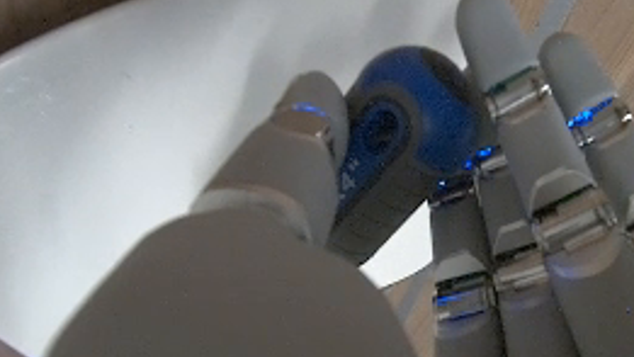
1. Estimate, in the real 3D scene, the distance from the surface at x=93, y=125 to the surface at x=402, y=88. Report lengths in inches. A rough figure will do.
Approximately 4 inches.
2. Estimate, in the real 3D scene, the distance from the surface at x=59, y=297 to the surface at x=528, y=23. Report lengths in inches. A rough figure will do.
Approximately 9 inches.
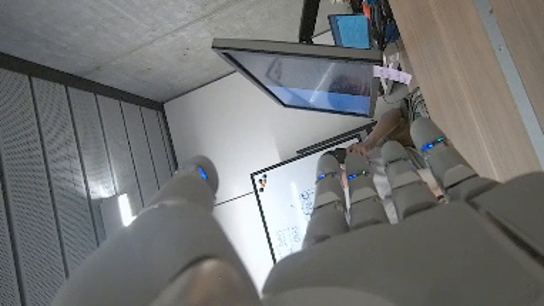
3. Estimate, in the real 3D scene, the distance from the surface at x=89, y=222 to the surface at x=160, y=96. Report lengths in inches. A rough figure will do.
Approximately 44 inches.
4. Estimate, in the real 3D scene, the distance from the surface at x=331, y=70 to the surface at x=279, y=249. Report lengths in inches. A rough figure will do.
Approximately 63 inches.
